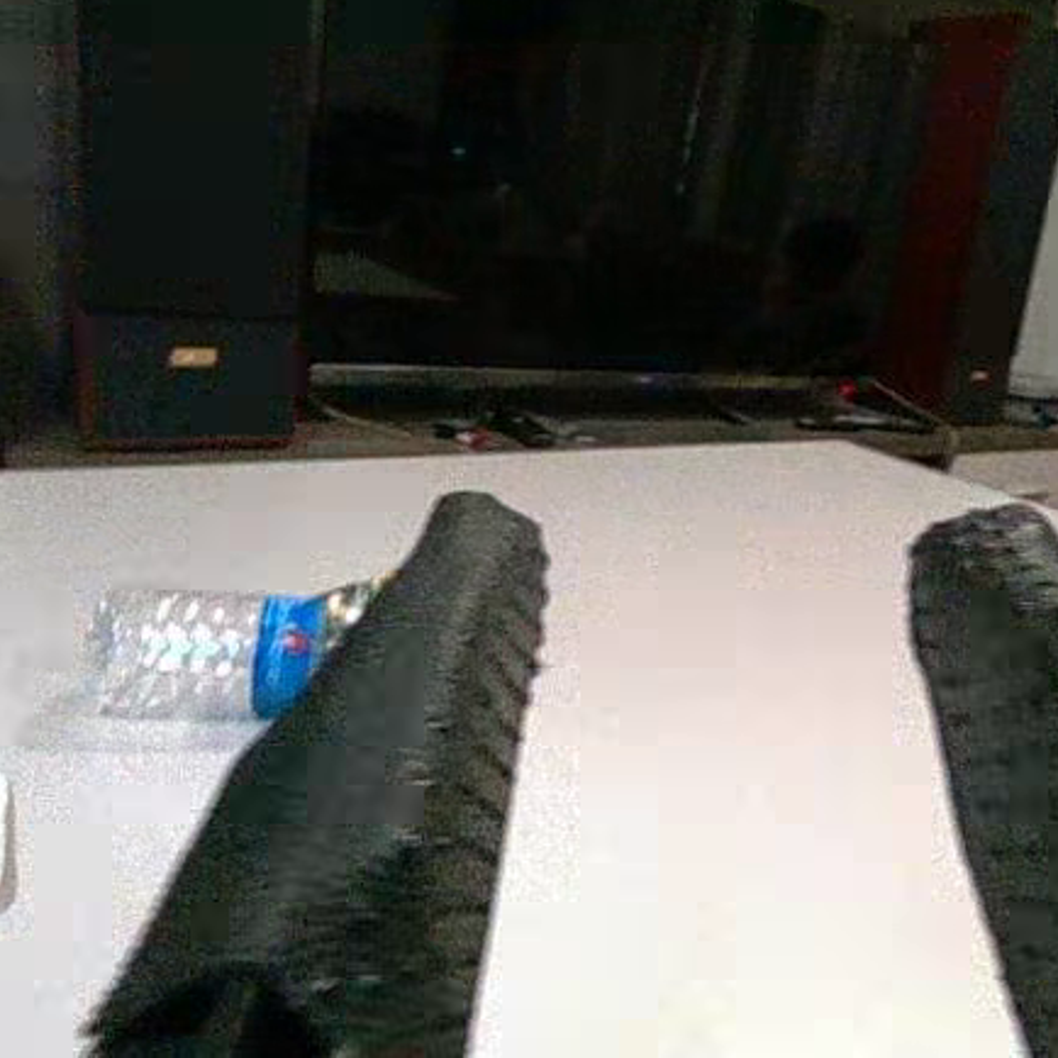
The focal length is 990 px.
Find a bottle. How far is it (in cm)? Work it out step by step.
Location: (220, 642)
Endpoints: (227, 594), (232, 720)
Apparent size = √((232 − 227)² + (720 − 594)²) = 126 px
Real size ≈ 5.0 cm
Distance = focal length × real size / apparent size = 990 × 5.0 / 126 = 39.3 cm
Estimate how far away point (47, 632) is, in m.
0.448
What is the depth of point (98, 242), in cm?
102.9
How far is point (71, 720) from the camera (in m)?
0.379
